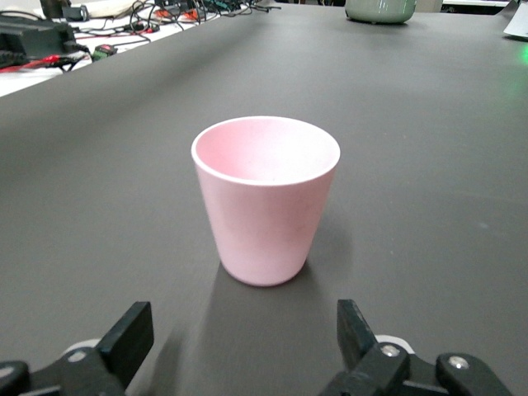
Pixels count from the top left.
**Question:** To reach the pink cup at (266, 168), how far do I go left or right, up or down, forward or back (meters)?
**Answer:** 0.010 to the right, 0.079 up, 0.049 forward

